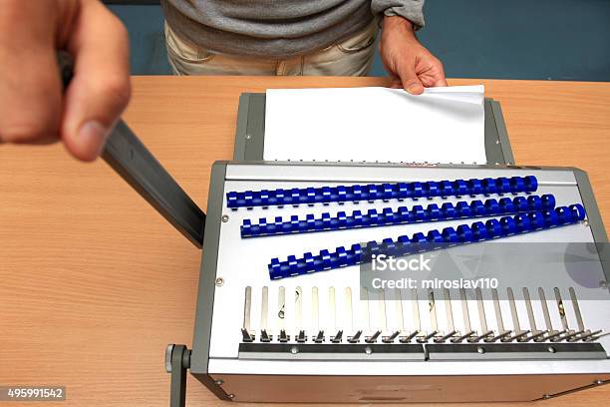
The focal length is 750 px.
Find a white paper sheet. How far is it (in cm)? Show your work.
Location: (375, 125)
Endpoints: (265, 125), (482, 125)
Span in the image = 482 - 265 = 217 px
Real span ~ 24.2 cm
Distance from the camera = focal length * real span / span in the image = 750 * 24.2 / 217 = 83.6 cm
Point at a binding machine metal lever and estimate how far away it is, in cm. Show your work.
Location: (148, 174)
Endpoints: (58, 54), (201, 243)
Span in the image = sqrt((201 - 58)**2 + (243 - 54)**2) = 237 px
Real span ~ 18.7 cm
Distance from the camera = focal length * real span / span in the image = 750 * 18.7 / 237 = 59.2 cm
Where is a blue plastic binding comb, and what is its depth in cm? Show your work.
Location: (433, 236)
Endpoints: (271, 269), (582, 212)
Span in the image = sqrt((582 - 271)**2 + (269 - 212)**2) = 316 px
Real span ~ 29.5 cm
Distance from the camera = focal length * real span / span in the image = 750 * 29.5 / 316 = 70.0 cm
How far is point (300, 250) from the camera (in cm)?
69.2
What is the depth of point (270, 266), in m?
0.678
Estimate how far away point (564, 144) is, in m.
0.902
